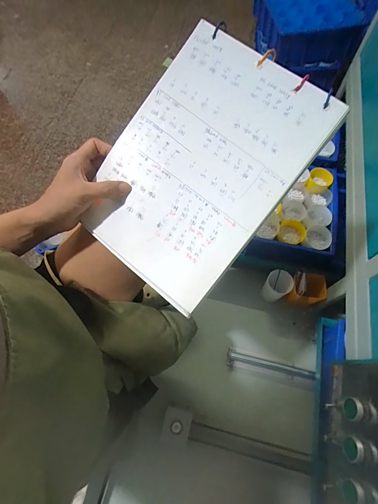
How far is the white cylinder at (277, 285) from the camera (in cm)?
74.1
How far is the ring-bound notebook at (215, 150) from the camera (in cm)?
32.9
